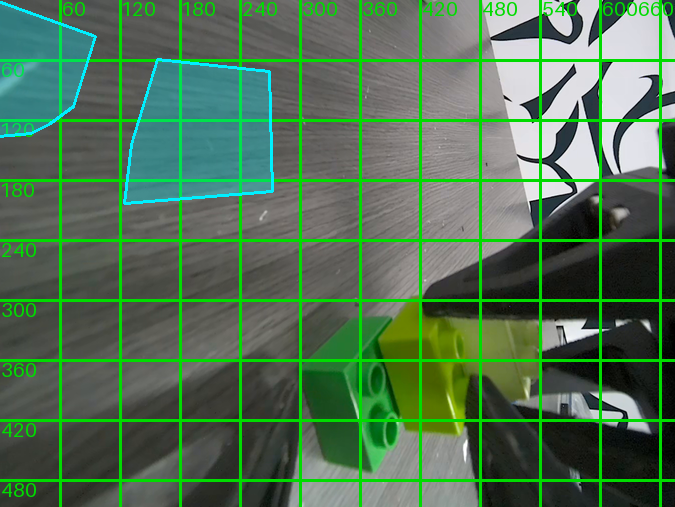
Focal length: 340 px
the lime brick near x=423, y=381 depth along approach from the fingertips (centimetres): 0.5
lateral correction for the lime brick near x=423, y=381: right
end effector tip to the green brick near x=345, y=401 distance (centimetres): 0.9
